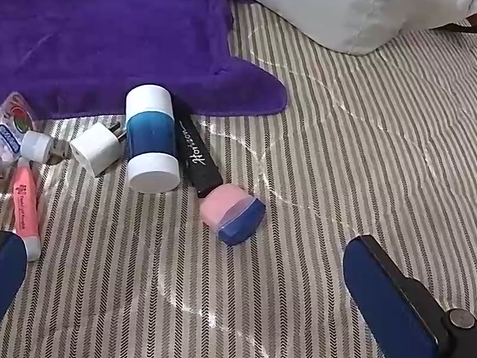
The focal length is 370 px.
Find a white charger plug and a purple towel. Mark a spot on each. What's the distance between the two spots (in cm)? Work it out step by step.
White charger plug: pixel (97, 148), depth ≈ 26.6 cm
Purple towel: pixel (82, 38), depth ≈ 38.6 cm
Offset across the image ≈ 12.2 cm
Depth offset = 38.6 - 26.6 = 12.0 cm
Straight-line distance = √(offset across the image² + depth offset²) = √(12.2² + 12.0²) = 17.1 cm
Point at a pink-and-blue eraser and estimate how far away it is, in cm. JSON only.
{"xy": [233, 214], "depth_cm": 23.4}
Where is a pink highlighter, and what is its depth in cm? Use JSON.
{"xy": [24, 202], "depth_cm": 25.1}
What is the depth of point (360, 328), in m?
0.194
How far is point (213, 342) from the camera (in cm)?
19.6
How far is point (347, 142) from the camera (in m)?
0.291
